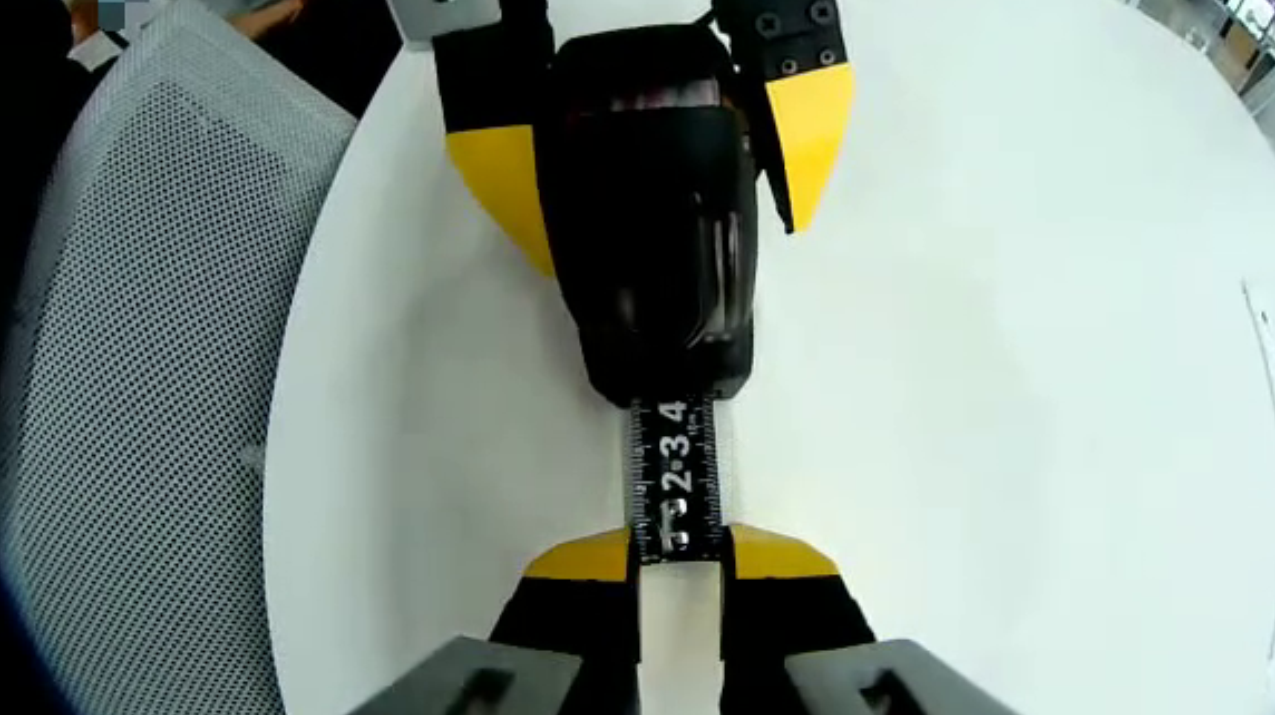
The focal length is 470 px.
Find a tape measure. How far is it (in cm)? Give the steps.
Pixel: (674, 493)
Edges: (631, 483), (718, 477)
Size in the image = sqrt((718 - 631)^2 + (483 - 477)^2) = 87 px
True size: about 2.3 cm
Depth = focal length * true size / size in the image = 470 * 2.3 / 87 = 12.4 cm
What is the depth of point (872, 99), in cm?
19.4
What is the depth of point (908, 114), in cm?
19.0
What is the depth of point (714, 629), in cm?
11.1
